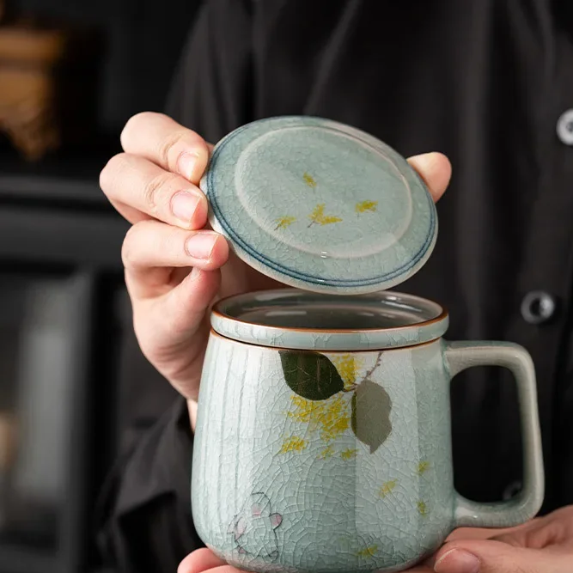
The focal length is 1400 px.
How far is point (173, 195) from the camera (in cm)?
48.0
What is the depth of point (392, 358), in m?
0.477
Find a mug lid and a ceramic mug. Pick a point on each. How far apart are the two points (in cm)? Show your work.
Mug lid: at (320, 205), depth ≈ 47.8 cm
Ceramic mug: at (341, 433), depth ≈ 47.5 cm
Difference across the image ≈ 7.8 cm
Depth difference = 47.8 - 47.5 = 0.3 cm
Straight-line distance = √(difference across the image² + depth difference²) = √(7.8² + 0.3²) = 7.8 cm
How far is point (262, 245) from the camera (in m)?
0.464
